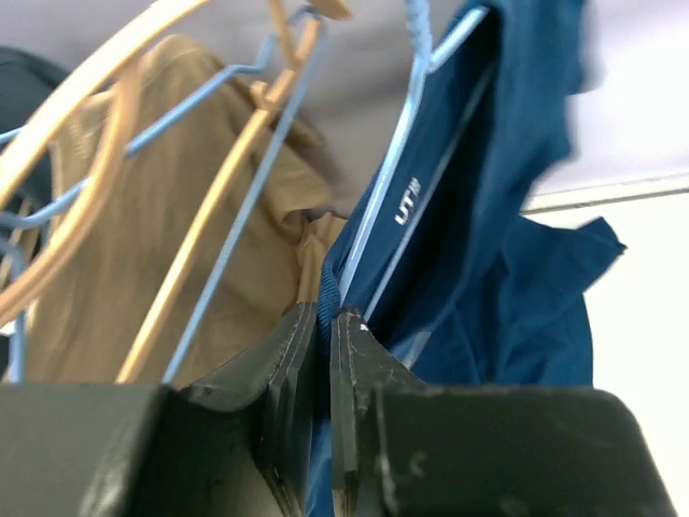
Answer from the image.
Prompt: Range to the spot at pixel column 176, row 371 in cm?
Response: 32.6 cm

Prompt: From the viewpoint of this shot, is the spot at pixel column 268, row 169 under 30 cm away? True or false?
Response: false

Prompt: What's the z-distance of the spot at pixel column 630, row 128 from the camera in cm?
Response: 46.5 cm

